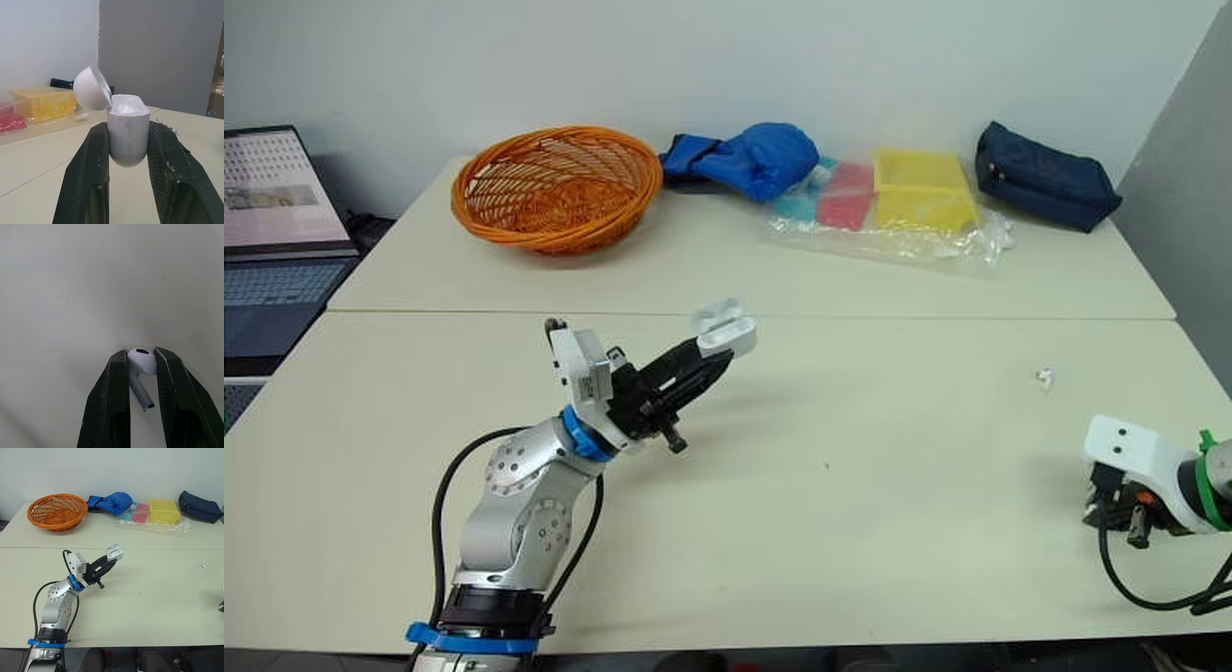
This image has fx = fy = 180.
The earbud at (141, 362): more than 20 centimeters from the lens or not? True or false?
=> False
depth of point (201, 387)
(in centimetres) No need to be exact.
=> Around 7 centimeters
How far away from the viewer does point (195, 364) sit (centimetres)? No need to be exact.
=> Around 10 centimeters
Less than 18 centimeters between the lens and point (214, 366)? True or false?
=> True
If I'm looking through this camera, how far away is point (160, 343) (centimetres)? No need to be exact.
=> Around 10 centimeters
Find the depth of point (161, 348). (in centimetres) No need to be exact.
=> Around 9 centimeters
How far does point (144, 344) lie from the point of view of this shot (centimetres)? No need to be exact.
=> Around 10 centimeters
